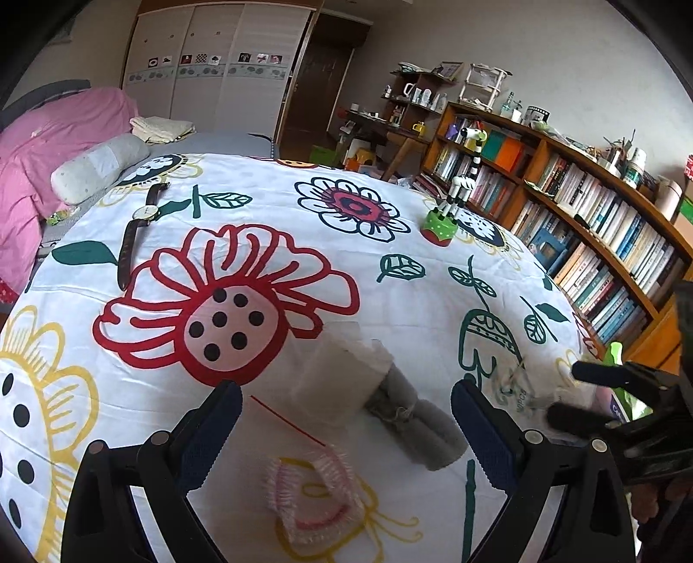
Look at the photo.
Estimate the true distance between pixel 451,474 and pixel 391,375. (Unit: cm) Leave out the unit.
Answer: 7.8
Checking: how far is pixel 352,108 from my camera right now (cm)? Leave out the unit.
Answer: 292.0
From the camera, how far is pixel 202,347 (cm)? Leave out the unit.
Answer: 14.4
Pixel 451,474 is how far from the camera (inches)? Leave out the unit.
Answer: 5.2
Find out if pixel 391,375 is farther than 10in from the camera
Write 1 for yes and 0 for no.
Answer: 0
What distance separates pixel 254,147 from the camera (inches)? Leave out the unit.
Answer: 59.5
